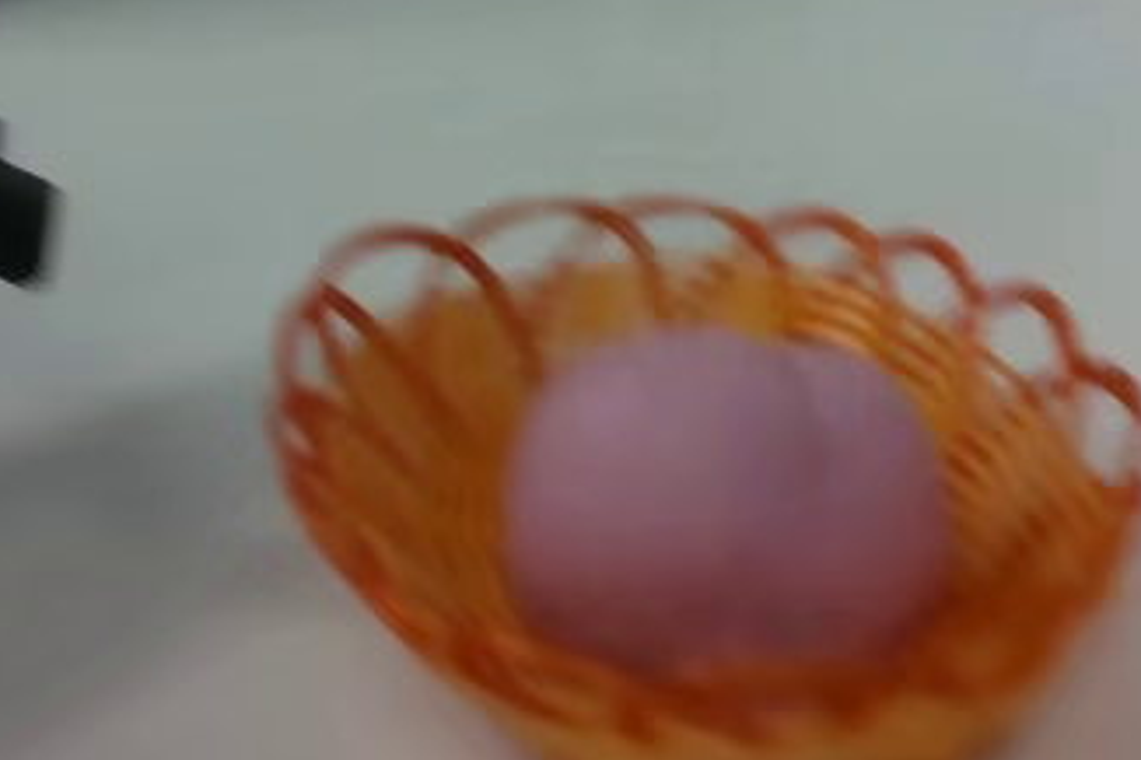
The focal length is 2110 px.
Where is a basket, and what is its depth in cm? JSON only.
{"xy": [397, 401], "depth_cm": 38.7}
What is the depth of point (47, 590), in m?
0.392
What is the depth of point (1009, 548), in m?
0.324
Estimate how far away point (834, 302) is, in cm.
38.9
